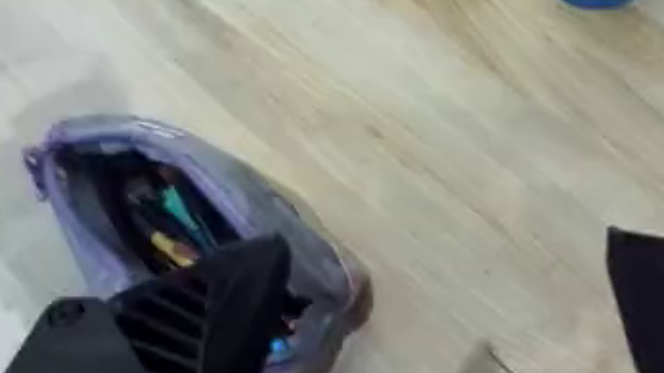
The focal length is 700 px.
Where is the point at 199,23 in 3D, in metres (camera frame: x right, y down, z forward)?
(-0.096, -0.122, 0.548)

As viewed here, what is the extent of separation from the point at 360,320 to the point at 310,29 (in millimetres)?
215

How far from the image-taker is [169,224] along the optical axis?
1.450 ft

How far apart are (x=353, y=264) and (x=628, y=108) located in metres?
0.196

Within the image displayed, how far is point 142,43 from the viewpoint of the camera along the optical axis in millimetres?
560

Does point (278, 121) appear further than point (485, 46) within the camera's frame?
Yes

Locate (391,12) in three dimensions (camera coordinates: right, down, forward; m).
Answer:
(0.042, -0.123, 0.494)

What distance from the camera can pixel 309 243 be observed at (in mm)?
384

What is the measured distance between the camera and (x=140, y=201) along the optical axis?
45.5cm

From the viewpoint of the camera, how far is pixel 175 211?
0.447 meters

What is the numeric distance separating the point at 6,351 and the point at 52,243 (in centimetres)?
7.5

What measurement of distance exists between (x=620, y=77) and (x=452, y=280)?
166mm

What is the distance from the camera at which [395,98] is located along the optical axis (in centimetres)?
46.9

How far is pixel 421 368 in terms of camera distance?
0.402 m

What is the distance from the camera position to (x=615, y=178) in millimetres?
399

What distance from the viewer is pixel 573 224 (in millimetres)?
399

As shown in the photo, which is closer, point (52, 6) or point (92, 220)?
point (92, 220)

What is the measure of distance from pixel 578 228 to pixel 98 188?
27.8 centimetres

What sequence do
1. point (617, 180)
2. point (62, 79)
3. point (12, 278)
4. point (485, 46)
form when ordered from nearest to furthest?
point (617, 180) → point (485, 46) → point (12, 278) → point (62, 79)

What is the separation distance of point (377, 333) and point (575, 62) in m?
0.212

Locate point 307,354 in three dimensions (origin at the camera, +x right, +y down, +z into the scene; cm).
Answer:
(-1.3, 9.2, 38.9)

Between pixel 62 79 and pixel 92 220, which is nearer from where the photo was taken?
pixel 92 220

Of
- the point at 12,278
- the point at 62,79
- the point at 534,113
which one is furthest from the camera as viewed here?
the point at 62,79
